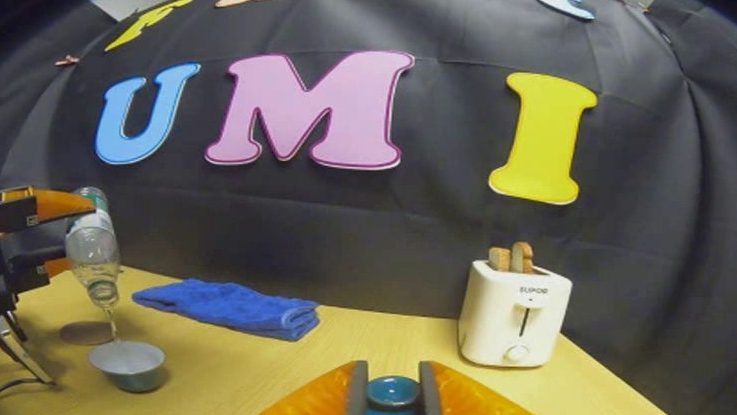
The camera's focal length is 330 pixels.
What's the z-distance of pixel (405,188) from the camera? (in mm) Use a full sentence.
From where the picture was taken, pixel (405,188) is about 565 millimeters away.
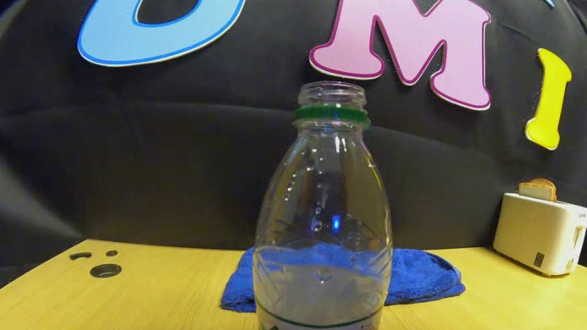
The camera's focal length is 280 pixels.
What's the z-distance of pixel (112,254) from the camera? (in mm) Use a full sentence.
From where the picture was taken, pixel (112,254) is about 377 millimeters away.
